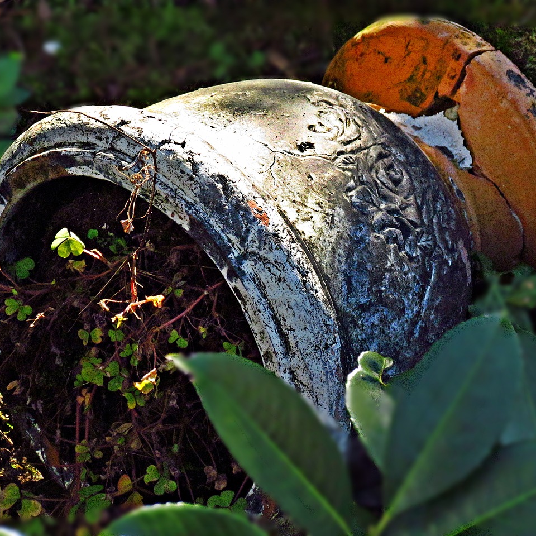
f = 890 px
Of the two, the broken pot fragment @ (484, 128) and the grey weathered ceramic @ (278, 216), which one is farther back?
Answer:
It would be the broken pot fragment.
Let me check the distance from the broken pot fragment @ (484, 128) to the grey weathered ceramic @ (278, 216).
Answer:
About 8.8 inches apart.
